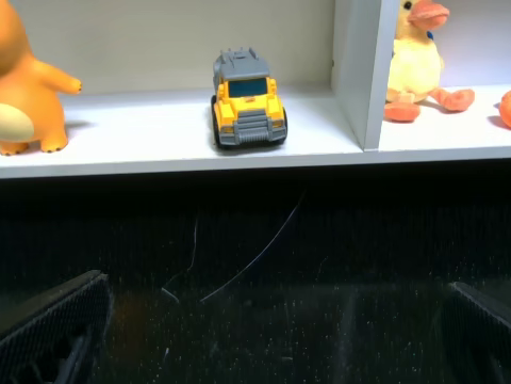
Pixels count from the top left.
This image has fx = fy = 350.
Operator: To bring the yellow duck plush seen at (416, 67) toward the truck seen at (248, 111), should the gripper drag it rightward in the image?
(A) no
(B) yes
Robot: A
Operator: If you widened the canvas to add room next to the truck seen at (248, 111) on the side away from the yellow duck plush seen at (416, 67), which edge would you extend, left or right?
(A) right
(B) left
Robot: B
